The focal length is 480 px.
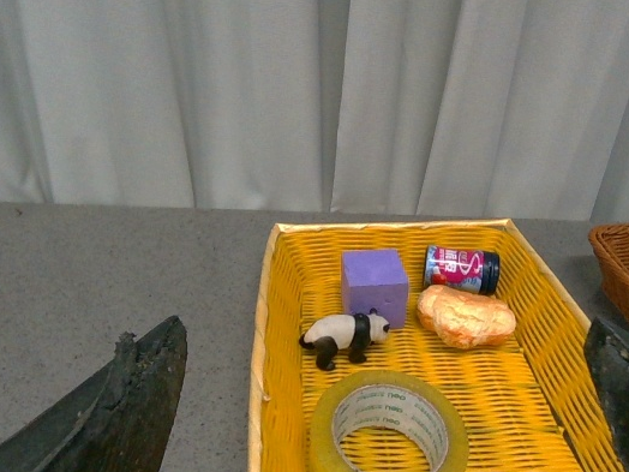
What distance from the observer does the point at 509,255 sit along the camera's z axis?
530 millimetres

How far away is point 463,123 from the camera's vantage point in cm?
60.6

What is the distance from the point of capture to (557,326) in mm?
433

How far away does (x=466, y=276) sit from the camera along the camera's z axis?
504 mm

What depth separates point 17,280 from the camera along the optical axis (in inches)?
21.94

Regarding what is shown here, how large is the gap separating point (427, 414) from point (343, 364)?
11.2cm

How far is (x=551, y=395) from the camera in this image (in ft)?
1.35

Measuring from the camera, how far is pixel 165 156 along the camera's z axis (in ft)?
2.17

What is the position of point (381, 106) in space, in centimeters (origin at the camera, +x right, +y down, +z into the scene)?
(8.5, -16.5, 60.9)

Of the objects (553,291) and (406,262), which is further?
(406,262)

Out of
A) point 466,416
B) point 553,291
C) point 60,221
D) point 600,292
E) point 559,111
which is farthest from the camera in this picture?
point 60,221

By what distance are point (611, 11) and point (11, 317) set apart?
74.8 centimetres

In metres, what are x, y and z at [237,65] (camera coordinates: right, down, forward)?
(-0.095, -0.210, 0.599)

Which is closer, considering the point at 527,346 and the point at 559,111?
the point at 527,346

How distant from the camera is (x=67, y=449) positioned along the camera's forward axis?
0.06 metres

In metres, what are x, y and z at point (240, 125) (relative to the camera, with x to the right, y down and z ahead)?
(-0.096, -0.146, 0.640)

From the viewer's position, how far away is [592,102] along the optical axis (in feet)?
1.97

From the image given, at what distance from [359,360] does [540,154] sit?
1.344 ft

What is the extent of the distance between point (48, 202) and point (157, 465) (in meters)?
0.73

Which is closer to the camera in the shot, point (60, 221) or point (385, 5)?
point (385, 5)

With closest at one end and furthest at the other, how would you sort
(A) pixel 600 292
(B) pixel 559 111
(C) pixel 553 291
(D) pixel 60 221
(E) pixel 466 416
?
(E) pixel 466 416 → (C) pixel 553 291 → (A) pixel 600 292 → (B) pixel 559 111 → (D) pixel 60 221

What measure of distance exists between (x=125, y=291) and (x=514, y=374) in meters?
0.42

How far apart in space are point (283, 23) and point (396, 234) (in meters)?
0.28
